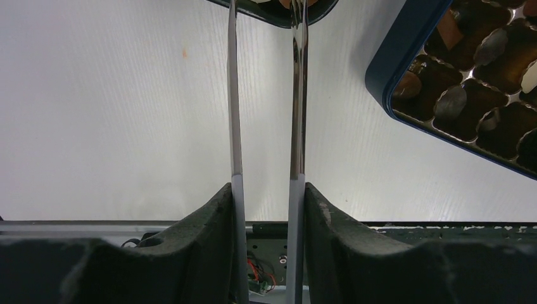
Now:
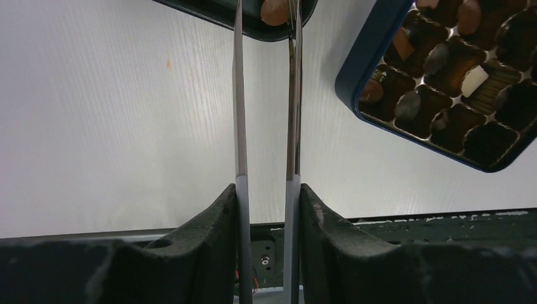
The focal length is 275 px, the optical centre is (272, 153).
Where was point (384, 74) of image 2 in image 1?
[424, 65]
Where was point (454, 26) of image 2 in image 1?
[520, 6]
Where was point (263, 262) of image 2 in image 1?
[280, 261]
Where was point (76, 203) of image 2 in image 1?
[98, 191]
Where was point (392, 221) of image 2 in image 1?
[424, 227]
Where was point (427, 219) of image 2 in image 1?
[465, 228]
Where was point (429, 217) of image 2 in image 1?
[467, 226]
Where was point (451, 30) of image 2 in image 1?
[514, 11]
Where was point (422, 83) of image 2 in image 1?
[471, 76]
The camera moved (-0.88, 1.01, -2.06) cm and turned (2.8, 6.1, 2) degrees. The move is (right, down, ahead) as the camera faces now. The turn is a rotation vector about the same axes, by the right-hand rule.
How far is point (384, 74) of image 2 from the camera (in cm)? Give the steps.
Match in image 1: (424, 65)
Lens distortion: small
Without the rotation = (424, 65) rotated by (-2.8, -6.1, -2) degrees = (383, 79)
Disparity in y = 79 - 74 = 5 px, too small to triangulate
Depth: about 25.6 cm
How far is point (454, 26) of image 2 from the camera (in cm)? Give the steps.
Match in image 1: (520, 6)
Lens distortion: small
Without the rotation = (520, 6) rotated by (-2.8, -6.1, -2) degrees = (462, 27)
Disparity in x = 462 - 454 = 8 px, too small to triangulate
Depth: about 21.0 cm
